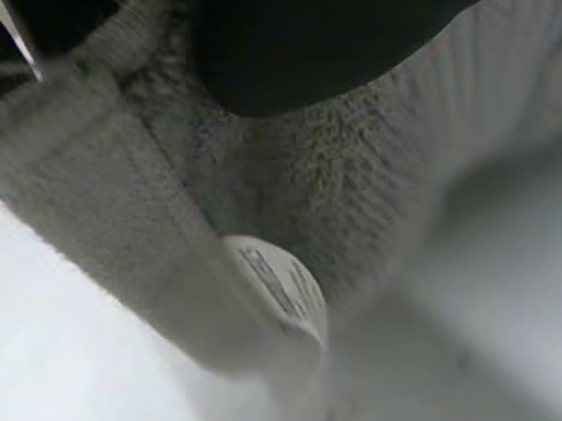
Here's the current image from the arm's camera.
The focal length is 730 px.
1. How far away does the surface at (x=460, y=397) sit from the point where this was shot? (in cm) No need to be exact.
Maybe 25 centimetres.
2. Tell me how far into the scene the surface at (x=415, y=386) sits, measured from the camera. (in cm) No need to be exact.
It's 26 centimetres away.
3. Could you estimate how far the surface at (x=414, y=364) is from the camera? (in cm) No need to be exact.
Roughly 26 centimetres from the viewpoint.
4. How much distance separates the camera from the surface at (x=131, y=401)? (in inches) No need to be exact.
Roughly 13 inches.
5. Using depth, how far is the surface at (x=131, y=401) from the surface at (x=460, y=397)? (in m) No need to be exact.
About 0.15 metres, straight-line.
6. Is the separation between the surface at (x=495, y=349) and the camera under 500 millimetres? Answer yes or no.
Yes
